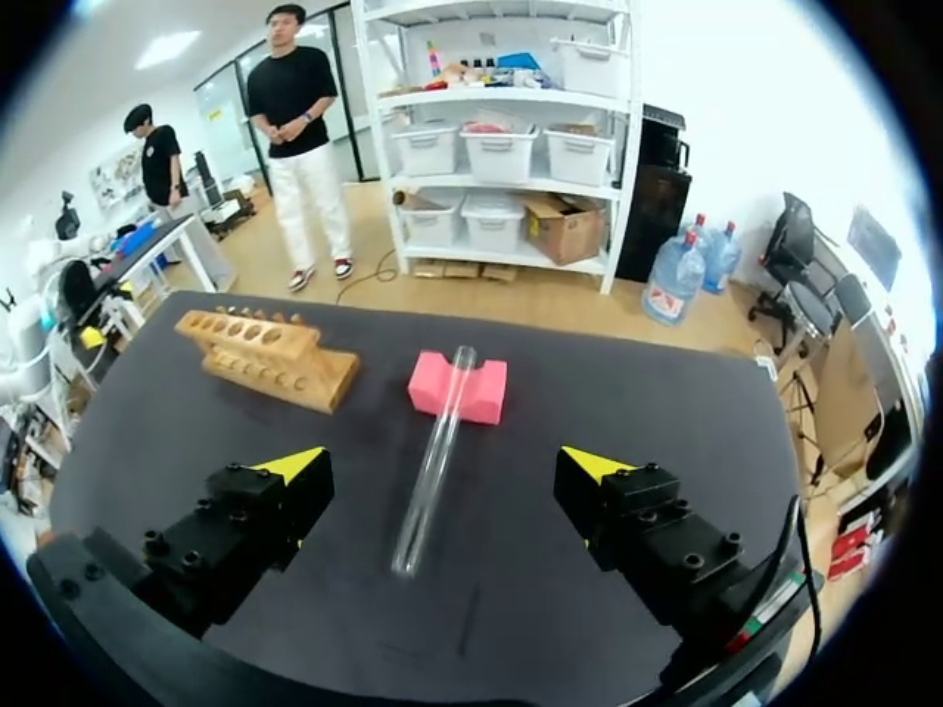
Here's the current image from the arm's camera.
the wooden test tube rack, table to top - 0.086m
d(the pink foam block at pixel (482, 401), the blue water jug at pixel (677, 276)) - 1.386m
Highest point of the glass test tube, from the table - 0.018m
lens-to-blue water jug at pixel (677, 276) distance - 1.137m
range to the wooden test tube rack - 0.235m
